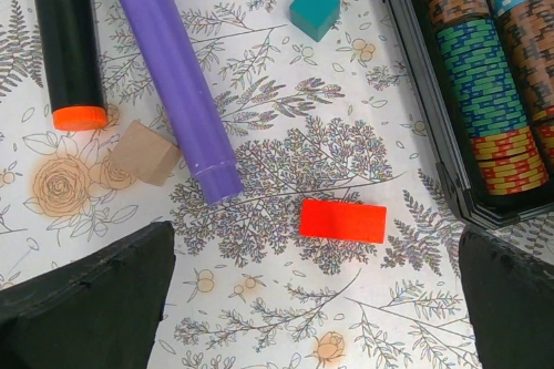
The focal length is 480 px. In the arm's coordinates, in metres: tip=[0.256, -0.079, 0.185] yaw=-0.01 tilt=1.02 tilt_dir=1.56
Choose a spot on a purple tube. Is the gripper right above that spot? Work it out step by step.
Purple tube: at (152, 3)
Spot straight below the gripper: (314, 237)
Offset right in the image ≈ -0.105 m
Offset up in the image ≈ 0.149 m
Image right, in the arm's axes = (cos(yaw), sin(yaw)) = (cos(-0.01), sin(-0.01)) = (1.000, -0.010)
Image up, in the arm's axes = (-sin(yaw), cos(yaw)) = (0.010, 1.000)
Move = offset right · image right + offset up · image up = -0.105 · (1.000, -0.010) + 0.149 · (0.010, 1.000) = (-0.104, 0.150) m
Goal = tip + move = (0.256, -0.079) + (-0.104, 0.150) = (0.152, 0.071) m
Distance to move = √((-0.104)² + 0.150²) = 0.183 m
Lined up (within 0.02 m)? 0.183 ≥ 0.02, so no
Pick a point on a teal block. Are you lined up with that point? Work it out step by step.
Teal block: at (315, 7)
Spot straight below the gripper: (314, 237)
Offset right in the image ≈ 0.000 m
Offset up in the image ≈ 0.152 m
Image right, in the arm's axes = (cos(yaw), sin(yaw)) = (cos(-0.01), sin(-0.01)) = (1.000, -0.010)
Image up, in the arm's axes = (-sin(yaw), cos(yaw)) = (0.010, 1.000)
Move = offset right · image right + offset up · image up = 0.000 · (1.000, -0.010) + 0.152 · (0.010, 1.000) = (0.002, 0.152) m
Goal = tip + move = (0.256, -0.079) + (0.002, 0.152) = (0.258, 0.073) m
Distance to move = √(0.002² + 0.152²) = 0.152 m
Lined up (within 0.02 m)? 0.152 ≥ 0.02, so no
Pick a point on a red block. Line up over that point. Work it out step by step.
Red block: at (345, 222)
Spot straight below the gripper: (314, 237)
Offset right in the image ≈ 0.021 m
Offset up in the image ≈ 0.010 m
Image right, in the arm's axes = (cos(yaw), sin(yaw)) = (cos(-0.01), sin(-0.01)) = (1.000, -0.010)
Image up, in the arm's axes = (-sin(yaw), cos(yaw)) = (0.010, 1.000)
Move = offset right · image right + offset up · image up = 0.021 · (1.000, -0.010) + 0.010 · (0.010, 1.000) = (0.021, 0.010) m
Goal = tip + move = (0.256, -0.079) + (0.021, 0.010) = (0.277, -0.069) m
Distance to move = √(0.021² + 0.010²) = 0.023 m
Lined up before the move (within 0.02 m)? 0.023 ≥ 0.02, so no
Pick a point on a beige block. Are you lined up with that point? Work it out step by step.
Beige block: at (145, 155)
Spot straight below the gripper: (314, 237)
Offset right in the image ≈ -0.106 m
Offset up in the image ≈ 0.051 m
Image right, in the arm's axes = (cos(yaw), sin(yaw)) = (cos(-0.01), sin(-0.01)) = (1.000, -0.010)
Image up, in the arm's axes = (-sin(yaw), cos(yaw)) = (0.010, 1.000)
Move = offset right · image right + offset up · image up = -0.106 · (1.000, -0.010) + 0.051 · (0.010, 1.000) = (-0.105, 0.052) m
Goal = tip + move = (0.256, -0.079) + (-0.105, 0.052) = (0.151, -0.027) m
Distance to move = √((-0.105)² + 0.052²) = 0.117 m
Lined up (within 0.02 m)? 0.117 ≥ 0.02, so no
